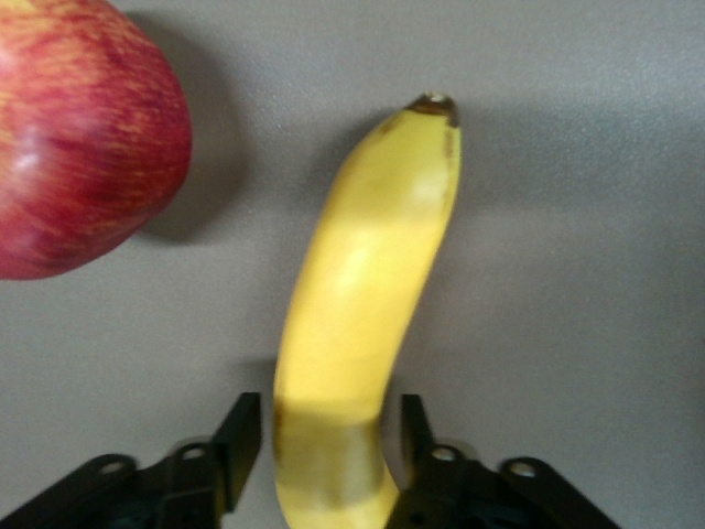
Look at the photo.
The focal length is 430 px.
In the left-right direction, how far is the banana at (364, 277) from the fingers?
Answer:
1.3 cm to the right
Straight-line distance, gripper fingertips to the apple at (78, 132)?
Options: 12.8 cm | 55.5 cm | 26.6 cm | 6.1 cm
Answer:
12.8 cm
